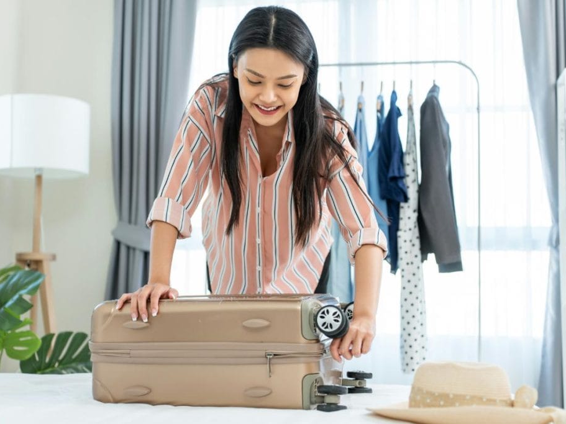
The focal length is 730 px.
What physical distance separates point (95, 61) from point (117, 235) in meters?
0.90

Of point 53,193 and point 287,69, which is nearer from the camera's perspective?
point 287,69

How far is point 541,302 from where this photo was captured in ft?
10.7

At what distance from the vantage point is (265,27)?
1.34m

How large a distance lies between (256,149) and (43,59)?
2570 mm

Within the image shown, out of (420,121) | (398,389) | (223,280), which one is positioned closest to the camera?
(398,389)

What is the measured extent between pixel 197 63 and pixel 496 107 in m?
1.45

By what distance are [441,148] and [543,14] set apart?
32.7 inches

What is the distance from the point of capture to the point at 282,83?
1.31 meters

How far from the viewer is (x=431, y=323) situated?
10.7ft

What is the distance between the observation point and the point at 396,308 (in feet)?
10.9

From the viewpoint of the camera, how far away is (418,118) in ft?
10.9

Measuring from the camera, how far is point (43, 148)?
9.96 ft

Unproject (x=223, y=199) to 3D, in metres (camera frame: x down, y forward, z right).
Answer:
(-0.03, 1.53, -0.12)

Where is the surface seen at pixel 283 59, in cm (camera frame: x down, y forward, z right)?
(-27, 131, 0)

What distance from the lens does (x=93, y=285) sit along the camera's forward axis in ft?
11.8

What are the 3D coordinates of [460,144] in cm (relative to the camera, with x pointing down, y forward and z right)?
(-31, 333, 80)

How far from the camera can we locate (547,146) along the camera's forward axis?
3.26 m

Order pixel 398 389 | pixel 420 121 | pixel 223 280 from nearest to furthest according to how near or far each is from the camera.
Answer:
pixel 398 389 < pixel 223 280 < pixel 420 121

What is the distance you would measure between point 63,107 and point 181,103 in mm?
612

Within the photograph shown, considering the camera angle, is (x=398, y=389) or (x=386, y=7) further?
(x=386, y=7)

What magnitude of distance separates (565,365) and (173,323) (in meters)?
2.51

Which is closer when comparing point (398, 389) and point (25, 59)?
point (398, 389)
